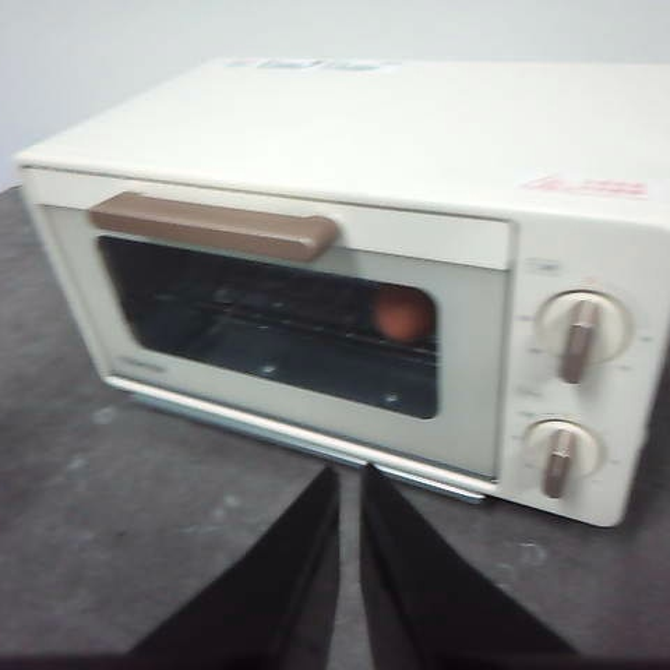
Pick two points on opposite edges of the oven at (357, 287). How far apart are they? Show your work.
Actual size ~ 27.4 cm
Edges: (352, 463), (365, 62)
Apparent size = sqrt((365 - 352)**2 + (463 - 62)**2) = 401 px
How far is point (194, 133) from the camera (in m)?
0.366
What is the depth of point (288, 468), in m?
0.422
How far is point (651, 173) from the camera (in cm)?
26.6
